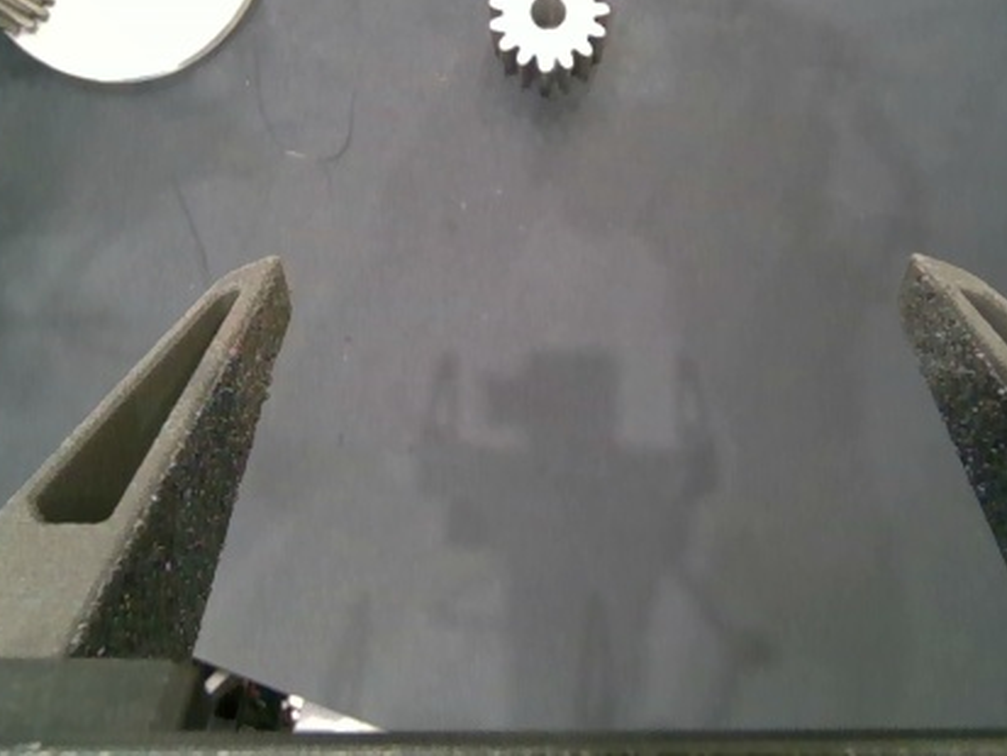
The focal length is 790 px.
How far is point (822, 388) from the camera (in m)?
0.35
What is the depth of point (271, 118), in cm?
36.2
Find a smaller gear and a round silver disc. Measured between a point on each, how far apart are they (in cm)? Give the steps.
Smaller gear: pixel (549, 32), depth ~ 32.7 cm
Round silver disc: pixel (128, 32), depth ~ 35.8 cm
Gap in the image plane ~ 19.1 cm
Depth gap = 35.8 - 32.7 = 3.1 cm
Total distance = sqrt(gap in the image plane**2 + depth gap**2) = sqrt(19.1**2 + 3.1**2) = 19.3 cm
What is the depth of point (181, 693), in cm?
6.2
